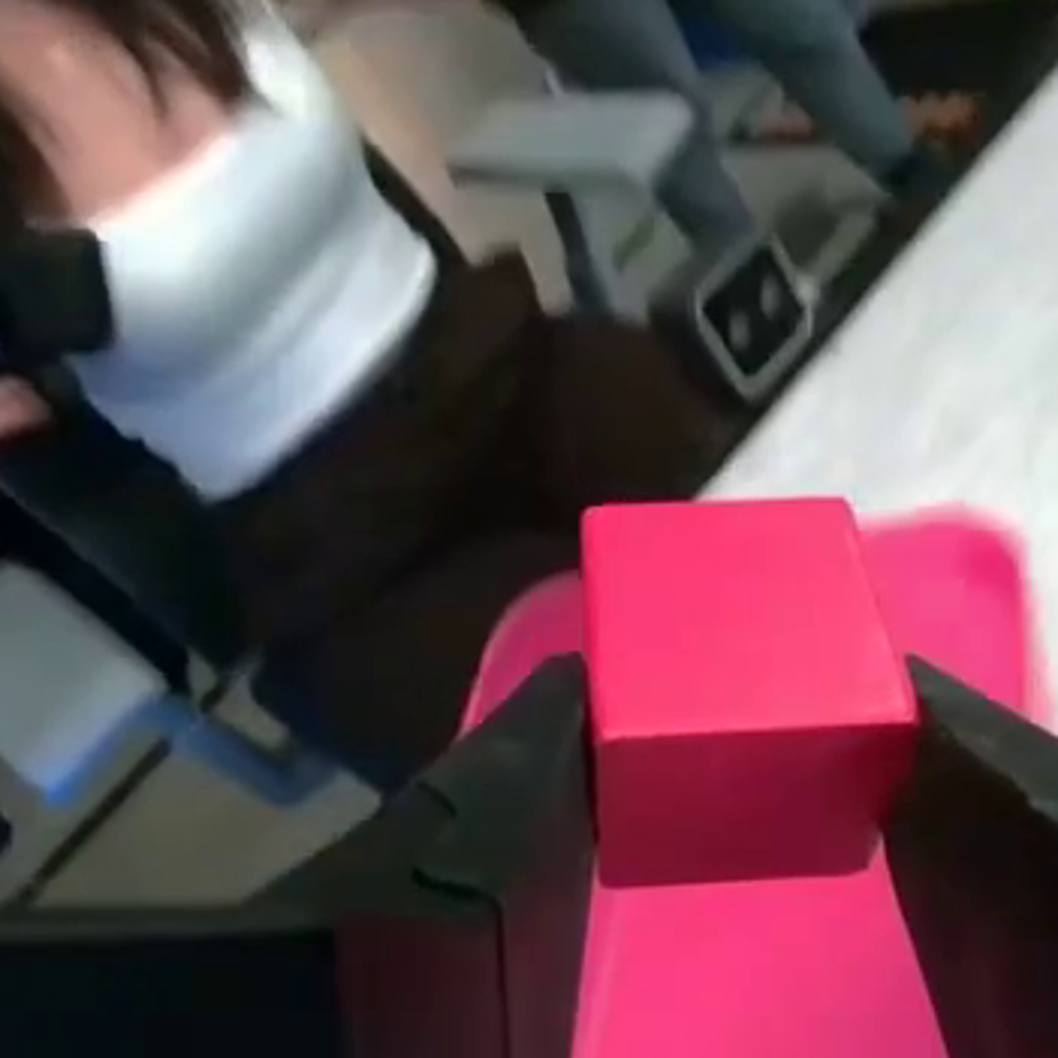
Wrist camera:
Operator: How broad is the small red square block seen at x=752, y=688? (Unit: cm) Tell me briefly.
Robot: It's about 2.9cm across.
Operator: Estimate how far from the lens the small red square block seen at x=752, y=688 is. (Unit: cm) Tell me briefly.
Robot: Maybe 9.1cm.
